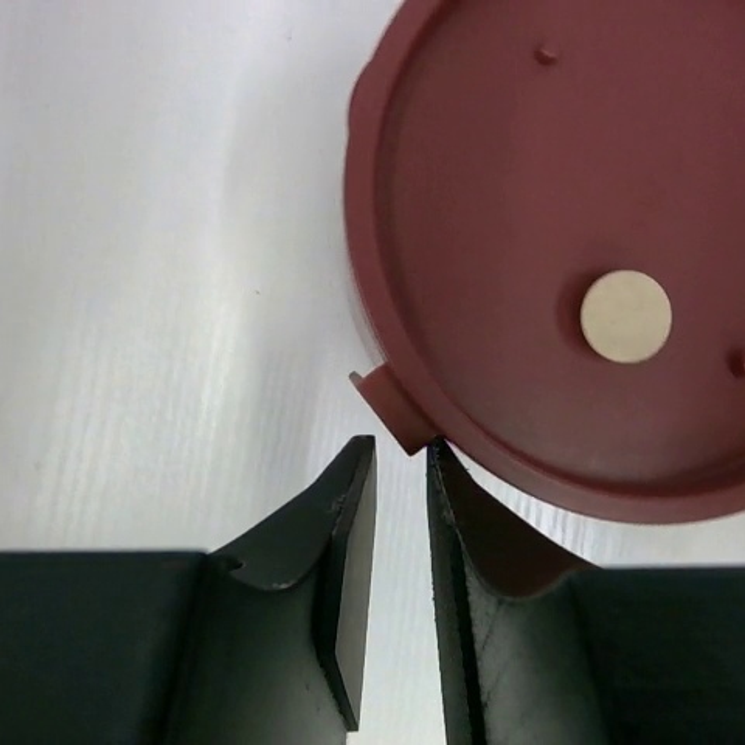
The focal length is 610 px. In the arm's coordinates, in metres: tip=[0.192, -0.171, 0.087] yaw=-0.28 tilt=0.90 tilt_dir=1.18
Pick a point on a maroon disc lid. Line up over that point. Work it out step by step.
Maroon disc lid: at (548, 146)
Going straight down, the gripper lands at: (396, 451)
Error right in the image ≈ 0.032 m
Error up in the image ≈ 0.070 m
Image right, in the arm's axes = (cos(yaw), sin(yaw)) = (cos(-0.28), sin(-0.28)) = (0.961, -0.276)
Image up, in the arm's axes = (-sin(yaw), cos(yaw)) = (0.276, 0.961)
Move = error right × image right + error up × image up = 0.032 × (0.961, -0.276) + 0.070 × (0.276, 0.961) = (0.050, 0.058) m
New position = tip + move = (0.192, -0.171) + (0.050, 0.058) = (0.242, -0.113) m
Distance to move = √(0.050² + 0.058²) = 0.077 m
Lined up to begin with (within 0.02 m)? 0.077 ≥ 0.02, so no
